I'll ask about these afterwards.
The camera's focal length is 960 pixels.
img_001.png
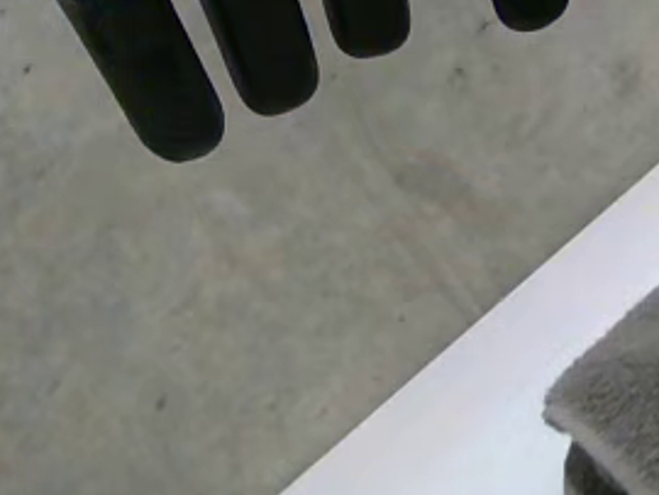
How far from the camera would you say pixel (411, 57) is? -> 68.5 cm
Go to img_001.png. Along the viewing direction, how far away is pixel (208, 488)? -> 66.9 cm
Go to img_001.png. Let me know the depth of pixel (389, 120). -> 68.3 cm
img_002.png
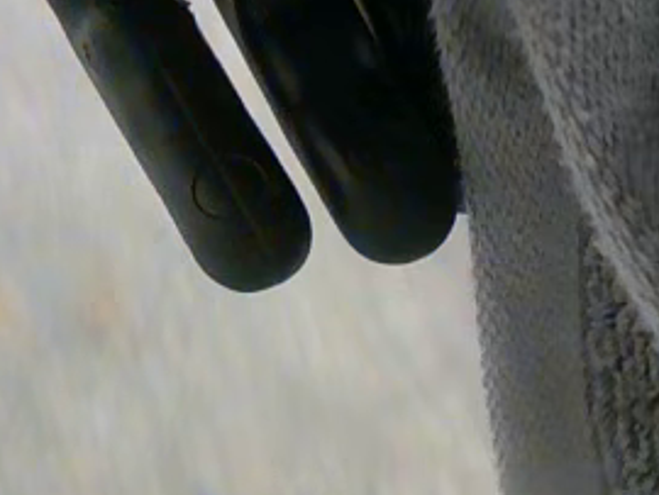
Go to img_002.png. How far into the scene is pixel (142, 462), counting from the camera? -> 64.2 cm
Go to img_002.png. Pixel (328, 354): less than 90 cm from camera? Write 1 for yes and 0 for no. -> 1
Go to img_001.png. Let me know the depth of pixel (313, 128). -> 66.9 cm
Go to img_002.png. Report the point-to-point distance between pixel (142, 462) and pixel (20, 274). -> 14.0 cm
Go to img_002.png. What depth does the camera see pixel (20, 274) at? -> 62.9 cm
